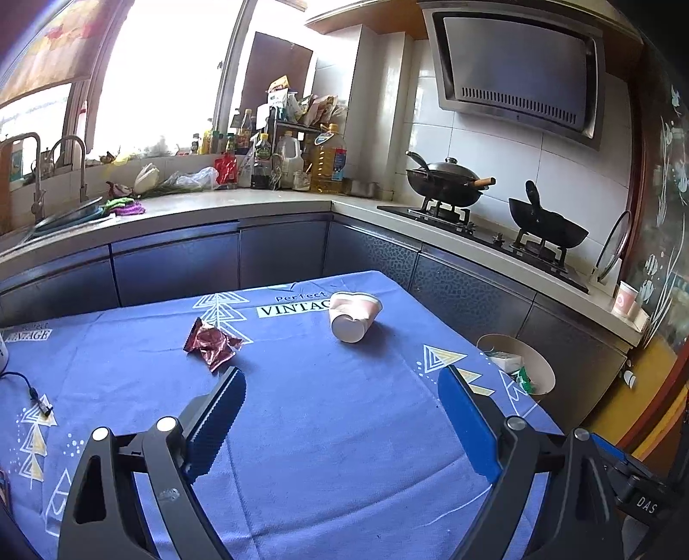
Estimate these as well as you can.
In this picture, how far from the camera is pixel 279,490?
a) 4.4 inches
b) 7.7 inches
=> b
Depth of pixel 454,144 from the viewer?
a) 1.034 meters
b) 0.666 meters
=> a
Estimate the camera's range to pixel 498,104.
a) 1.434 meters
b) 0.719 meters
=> b
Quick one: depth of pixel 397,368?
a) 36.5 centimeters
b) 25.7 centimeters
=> a
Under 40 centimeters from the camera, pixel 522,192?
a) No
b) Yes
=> a
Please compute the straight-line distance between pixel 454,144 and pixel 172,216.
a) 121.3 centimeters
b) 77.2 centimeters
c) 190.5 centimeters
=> a
